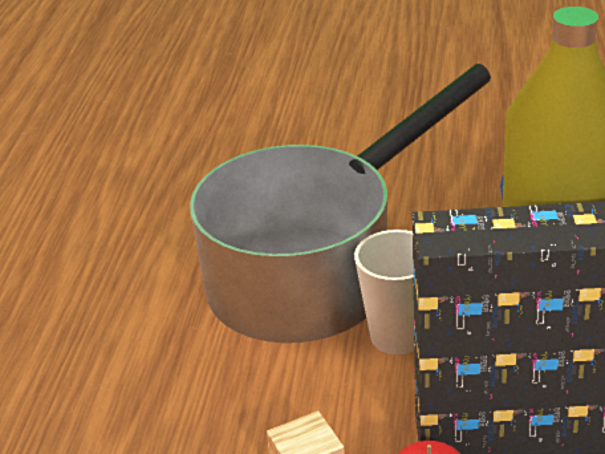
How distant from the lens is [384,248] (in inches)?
38.21

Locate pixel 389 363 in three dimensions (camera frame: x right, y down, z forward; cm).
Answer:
(7.2, 11.3, 96.4)

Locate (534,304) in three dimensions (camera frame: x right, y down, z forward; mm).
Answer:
(156, 52, 777)

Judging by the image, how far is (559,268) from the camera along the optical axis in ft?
2.49

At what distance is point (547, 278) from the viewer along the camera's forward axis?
76.3 centimetres

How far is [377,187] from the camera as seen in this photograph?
1.03 metres

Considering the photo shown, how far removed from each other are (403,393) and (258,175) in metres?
0.27

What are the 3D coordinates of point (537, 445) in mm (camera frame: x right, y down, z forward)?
(176, 163, 856)

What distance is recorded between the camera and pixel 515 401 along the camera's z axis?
829 millimetres

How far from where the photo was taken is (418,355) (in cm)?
81.5

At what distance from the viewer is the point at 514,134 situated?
806 mm

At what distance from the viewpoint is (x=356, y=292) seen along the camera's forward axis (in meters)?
0.98

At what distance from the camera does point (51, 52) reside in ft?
4.83
